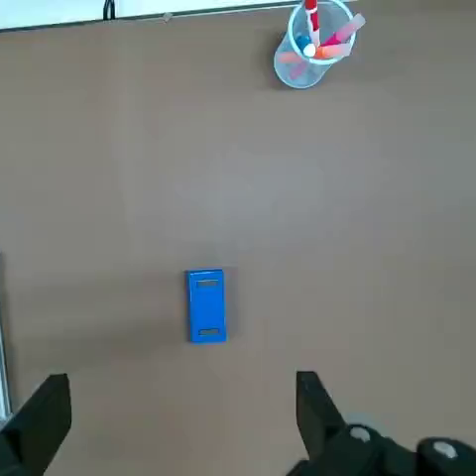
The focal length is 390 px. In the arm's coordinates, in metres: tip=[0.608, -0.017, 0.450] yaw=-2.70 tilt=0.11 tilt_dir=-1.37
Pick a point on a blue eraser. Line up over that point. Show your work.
Blue eraser: pixel (204, 283)
Spot straight below the gripper: (195, 275)
Offset right in the image ~ 0.013 m
Offset up in the image ~ -0.012 m
Image right, in the arm's axes = (cos(yaw), sin(yaw)) = (cos(-2.70), sin(-2.70)) = (-0.904, -0.427)
Image up, in the arm's axes = (-sin(yaw), cos(yaw)) = (0.427, -0.904)
Move = offset right * image right + offset up * image up = 0.013 * (-0.904, -0.427) + (-0.012) * (0.427, -0.904) = (-0.017, 0.005) m
Target = tip + move = (0.608, -0.017) + (-0.017, 0.005) = (0.591, -0.012) m
Distance to move = sqrt((-0.017)**2 + 0.005**2) = 0.018 m
Lined up already (within 0.02 m)? 0.018 < 0.02, so yes
